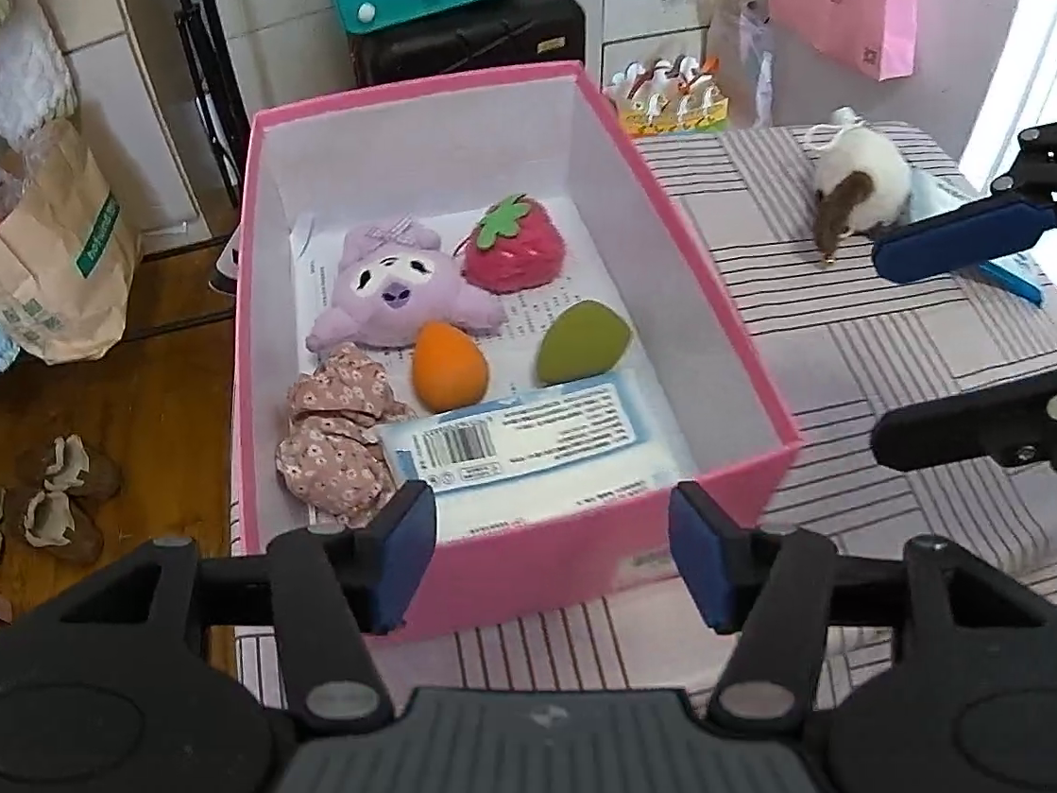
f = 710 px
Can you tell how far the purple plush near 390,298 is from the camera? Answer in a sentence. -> The distance between the lens and the purple plush near 390,298 is 38.5 centimeters.
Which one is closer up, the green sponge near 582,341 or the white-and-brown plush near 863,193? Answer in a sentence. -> Depth-wise, of the green sponge near 582,341 and the white-and-brown plush near 863,193, the nearer is the green sponge.
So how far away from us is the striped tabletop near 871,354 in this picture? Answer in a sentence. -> The depth of the striped tabletop is 40.9 centimeters.
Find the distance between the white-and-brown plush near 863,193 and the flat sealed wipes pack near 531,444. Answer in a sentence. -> The 3D distance between the white-and-brown plush near 863,193 and the flat sealed wipes pack comes to 27.9 centimeters.
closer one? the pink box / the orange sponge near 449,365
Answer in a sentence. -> In this photo, of the pink box and the orange sponge near 449,365, the one closer to the camera is the pink box.
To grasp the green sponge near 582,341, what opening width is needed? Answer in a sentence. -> The breadth of the green sponge near 582,341 is about 5.1 centimeters.
